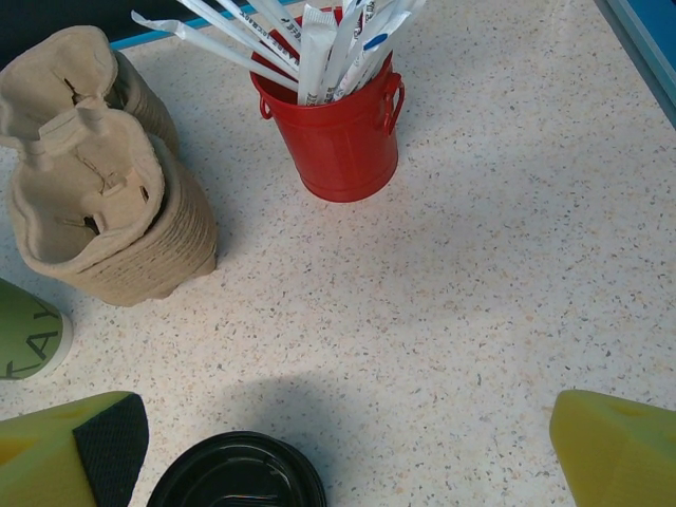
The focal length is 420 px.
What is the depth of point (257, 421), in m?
0.297
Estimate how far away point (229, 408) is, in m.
0.305
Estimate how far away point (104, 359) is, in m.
0.340
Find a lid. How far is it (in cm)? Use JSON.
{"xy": [238, 469], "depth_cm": 24.0}
